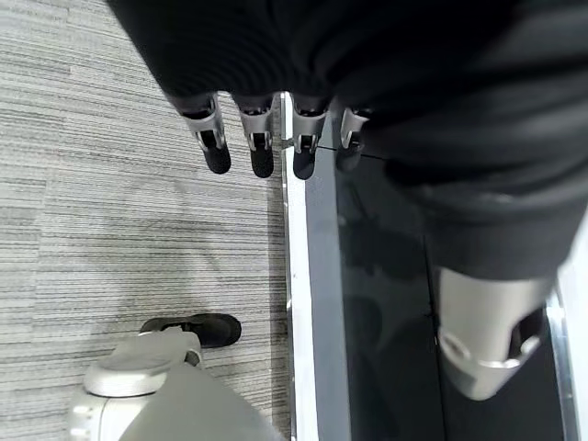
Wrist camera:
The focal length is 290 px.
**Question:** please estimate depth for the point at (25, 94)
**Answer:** Roughly 549 mm.

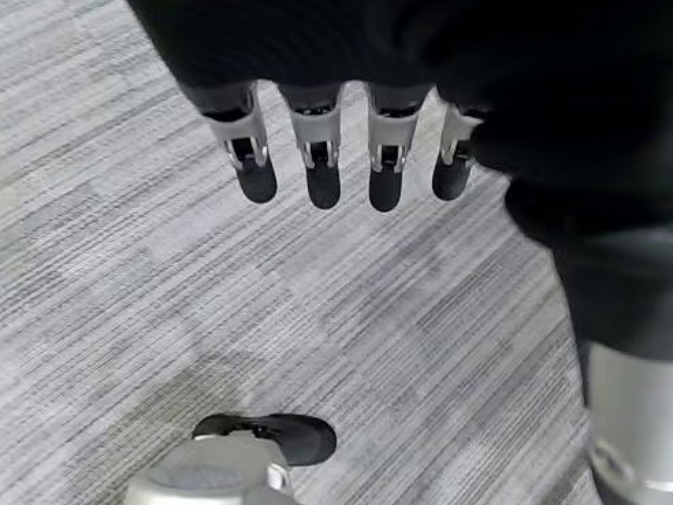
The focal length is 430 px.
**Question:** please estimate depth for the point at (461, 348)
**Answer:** Roughly 653 mm.

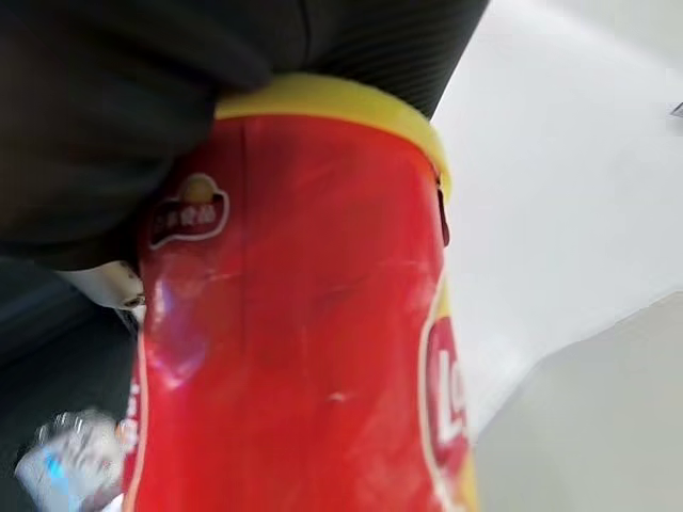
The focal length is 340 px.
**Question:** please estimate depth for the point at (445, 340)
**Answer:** Roughly 72 mm.

